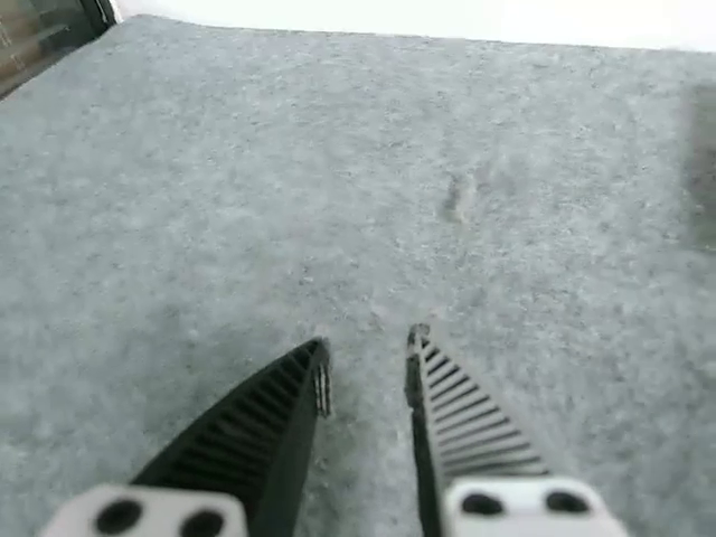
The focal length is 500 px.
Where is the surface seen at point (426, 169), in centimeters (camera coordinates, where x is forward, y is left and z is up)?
(30.6, -4.2, 6.0)

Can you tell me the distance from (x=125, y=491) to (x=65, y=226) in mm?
278

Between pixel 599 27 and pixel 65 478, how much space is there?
1.435ft

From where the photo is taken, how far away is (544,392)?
202 mm

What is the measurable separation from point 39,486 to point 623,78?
1.324ft

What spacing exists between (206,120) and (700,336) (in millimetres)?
330

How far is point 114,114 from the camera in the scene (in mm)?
390

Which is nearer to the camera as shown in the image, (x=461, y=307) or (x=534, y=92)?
(x=461, y=307)

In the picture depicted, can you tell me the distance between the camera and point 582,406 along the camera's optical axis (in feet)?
0.645

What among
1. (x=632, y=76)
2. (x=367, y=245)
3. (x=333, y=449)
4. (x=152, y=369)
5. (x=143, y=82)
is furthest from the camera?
(x=143, y=82)

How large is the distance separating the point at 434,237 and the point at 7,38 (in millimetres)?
444

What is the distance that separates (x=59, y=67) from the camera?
459 mm

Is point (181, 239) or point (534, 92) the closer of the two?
point (181, 239)

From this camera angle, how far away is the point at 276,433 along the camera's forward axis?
0.098m

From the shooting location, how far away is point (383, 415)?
0.203 meters

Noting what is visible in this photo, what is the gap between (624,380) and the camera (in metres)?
0.202

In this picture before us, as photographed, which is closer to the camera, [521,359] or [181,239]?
[521,359]

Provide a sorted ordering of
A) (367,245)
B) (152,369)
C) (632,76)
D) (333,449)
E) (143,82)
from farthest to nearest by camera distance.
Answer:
(143,82), (632,76), (367,245), (152,369), (333,449)

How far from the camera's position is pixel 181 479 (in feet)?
0.269

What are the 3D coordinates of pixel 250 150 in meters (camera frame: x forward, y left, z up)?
(0.340, 0.073, 0.079)

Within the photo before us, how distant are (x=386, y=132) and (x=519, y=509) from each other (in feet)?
0.959

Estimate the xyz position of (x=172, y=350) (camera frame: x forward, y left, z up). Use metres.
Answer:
(0.236, 0.086, -0.039)

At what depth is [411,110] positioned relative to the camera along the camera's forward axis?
351 millimetres
